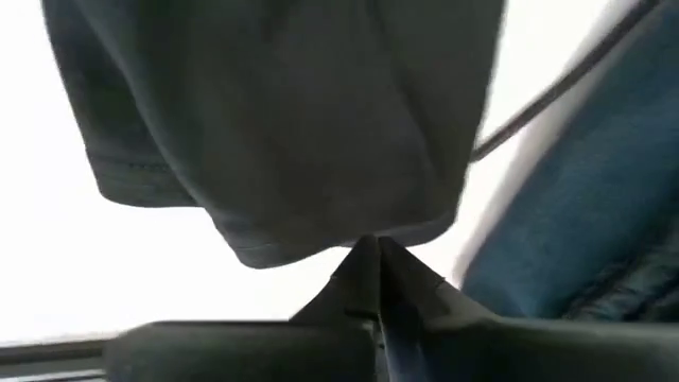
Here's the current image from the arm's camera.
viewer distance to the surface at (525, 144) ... 6.4 in.
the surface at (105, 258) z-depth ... 6.6 in.
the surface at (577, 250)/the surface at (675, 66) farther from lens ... The surface at (577, 250).
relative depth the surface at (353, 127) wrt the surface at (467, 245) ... -3.0 in.
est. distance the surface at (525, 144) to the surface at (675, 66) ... 2.2 in.
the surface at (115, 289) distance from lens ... 7.2 in.
